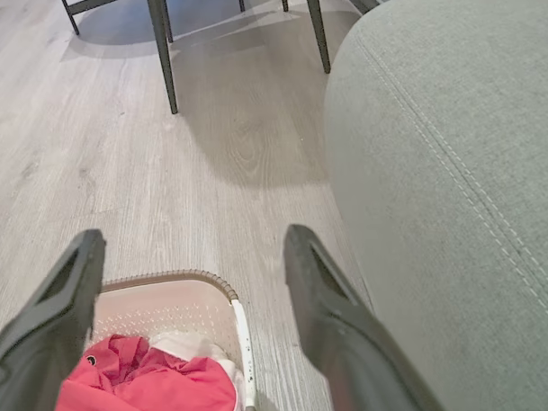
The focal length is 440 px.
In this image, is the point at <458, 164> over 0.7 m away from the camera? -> No.
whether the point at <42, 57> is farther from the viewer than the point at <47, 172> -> Yes.
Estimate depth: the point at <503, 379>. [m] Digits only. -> 0.277
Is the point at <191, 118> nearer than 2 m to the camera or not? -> Yes.
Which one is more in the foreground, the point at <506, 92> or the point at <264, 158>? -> point at <506, 92>
